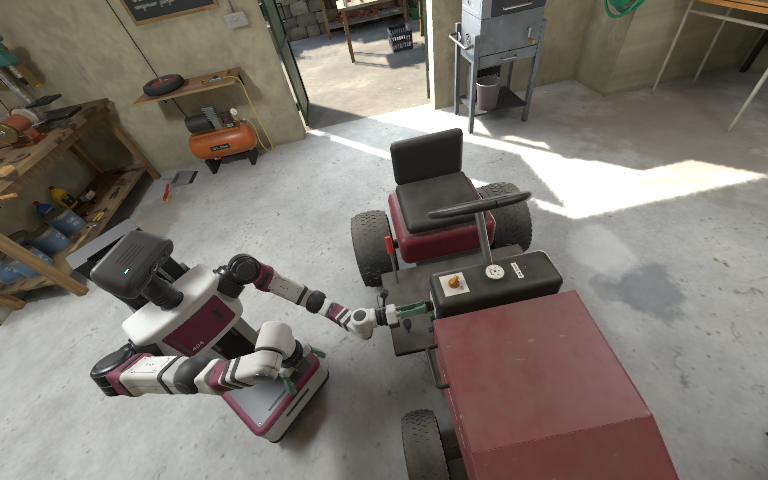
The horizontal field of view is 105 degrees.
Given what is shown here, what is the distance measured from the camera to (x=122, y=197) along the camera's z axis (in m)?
2.851

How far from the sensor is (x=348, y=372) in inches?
63.17

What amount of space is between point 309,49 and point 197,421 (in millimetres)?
6700

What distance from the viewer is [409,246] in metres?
1.483

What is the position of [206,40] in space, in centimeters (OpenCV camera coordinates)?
(-160.2, -180.1, 269.5)

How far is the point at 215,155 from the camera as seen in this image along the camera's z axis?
3.140 meters

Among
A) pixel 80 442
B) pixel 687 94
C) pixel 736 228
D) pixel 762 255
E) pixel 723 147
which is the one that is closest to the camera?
pixel 80 442

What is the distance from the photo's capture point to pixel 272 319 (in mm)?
1904

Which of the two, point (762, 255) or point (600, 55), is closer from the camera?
point (762, 255)

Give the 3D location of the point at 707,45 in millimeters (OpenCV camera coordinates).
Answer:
(3117, -1874, 2877)

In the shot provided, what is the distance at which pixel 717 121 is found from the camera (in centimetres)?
253.7

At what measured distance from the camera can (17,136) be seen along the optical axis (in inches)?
84.83

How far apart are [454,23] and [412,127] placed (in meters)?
1.015

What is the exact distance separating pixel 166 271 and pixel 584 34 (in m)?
4.217

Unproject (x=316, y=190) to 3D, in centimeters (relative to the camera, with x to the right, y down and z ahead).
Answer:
(-62.7, -46.0, 277.2)

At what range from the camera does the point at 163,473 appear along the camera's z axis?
1421 millimetres

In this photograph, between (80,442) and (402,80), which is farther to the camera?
(402,80)

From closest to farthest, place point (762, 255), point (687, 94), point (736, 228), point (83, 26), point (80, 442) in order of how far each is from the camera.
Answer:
point (80, 442)
point (762, 255)
point (736, 228)
point (83, 26)
point (687, 94)

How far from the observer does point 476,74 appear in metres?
2.606

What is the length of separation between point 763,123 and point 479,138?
2.208 metres

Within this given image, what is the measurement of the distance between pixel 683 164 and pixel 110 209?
480.0 cm

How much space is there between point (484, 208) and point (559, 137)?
2.505 m

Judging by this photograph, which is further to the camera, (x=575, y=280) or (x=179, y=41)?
(x=179, y=41)
